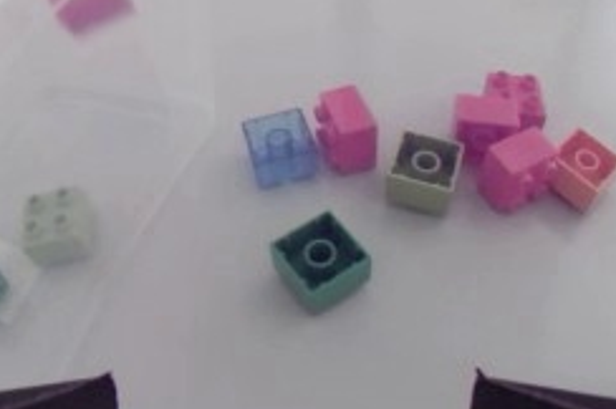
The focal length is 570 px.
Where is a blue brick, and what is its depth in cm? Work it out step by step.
Location: (281, 145)
Edge pixels: (274, 115), (291, 184)
Span in pixels = √((291 − 274)² + (184 − 115)²) = 71 px
Physical span ≈ 3.7 cm
Distance = focal length × physical span / span in pixels = 570 × 3.7 / 71 = 29.7 cm
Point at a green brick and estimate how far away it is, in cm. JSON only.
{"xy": [321, 258], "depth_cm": 24.8}
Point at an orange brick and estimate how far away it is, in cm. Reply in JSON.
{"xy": [584, 165], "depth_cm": 26.7}
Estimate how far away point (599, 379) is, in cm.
21.9
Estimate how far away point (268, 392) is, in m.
0.231
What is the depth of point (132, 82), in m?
0.218
